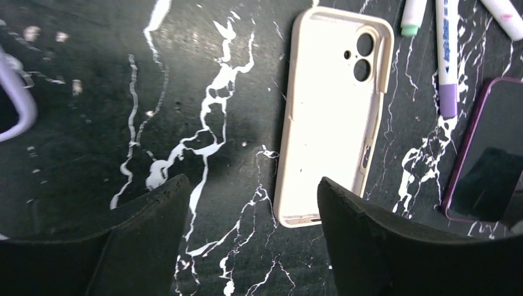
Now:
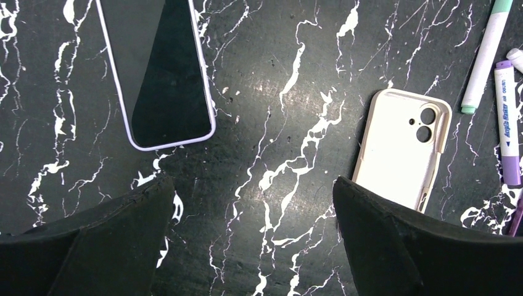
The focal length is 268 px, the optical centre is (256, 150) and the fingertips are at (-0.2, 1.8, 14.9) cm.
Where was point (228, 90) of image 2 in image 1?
[39, 33]
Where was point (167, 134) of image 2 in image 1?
out of view
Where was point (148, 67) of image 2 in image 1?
out of view
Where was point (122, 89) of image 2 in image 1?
out of view
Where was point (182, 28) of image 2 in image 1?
out of view
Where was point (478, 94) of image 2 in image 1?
[420, 7]
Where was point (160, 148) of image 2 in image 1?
out of view
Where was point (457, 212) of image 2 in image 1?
[399, 157]
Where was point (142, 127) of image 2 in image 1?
out of view
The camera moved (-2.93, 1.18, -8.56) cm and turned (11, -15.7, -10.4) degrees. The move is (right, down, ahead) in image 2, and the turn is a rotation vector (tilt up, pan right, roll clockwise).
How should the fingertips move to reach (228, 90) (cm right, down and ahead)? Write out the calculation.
In image 1: (39, 33)
Lens distortion: small
With the camera's turn undone = (39, 33) rotated by (-11, 15.7, 10.4) degrees = (164, 79)
Shift in x = 164 - 228 = -64 px
Pixels from centre = 164 - 256 = -92 px
Depth = (focal length * move right - pixels from centre * move ahead) / shift = (268 * (-2.93) - (-92) * (-8.56)) / (-64) = (-785.24 - 787.52) / (-64) = -1572.76 / (-64) = 24.6 cm
Right of the camera = (x - centre x) * depth / focal length = (228 - 256) * 24.6 / 268 = -2.6 cm
Down from the camera = (y - centre y) * depth / focal length = (90 - 150) * 24.6 / 268 = -5.5 cm
From the fingertips = (right, down, depth) - fingertips = (-2.6, -5.5, 24.6) - (-0.2, 1.8, 14.9) = (-2.4, -7.3, 9.7) cm
Is that point where the fingertips would close? no
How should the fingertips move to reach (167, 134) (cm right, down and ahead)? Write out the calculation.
In image 1: out of view, so can't triangulate
Estimated depth: about 23.0 cm
Right of the camera = (x - centre x) * depth / focal length = (167 - 256) * 23.0 / 268 = -7.6 cm
Down from the camera = (y - centre y) * depth / focal length = (134 - 150) * 23.0 / 268 = -1.4 cm
From the fingertips = (right, down, depth) - fingertips = (-7.6, -1.4, 23.0) - (-0.2, 1.8, 14.9) = (-7.4, -3.2, 8.1) cm
Is that point where the fingertips would close? no
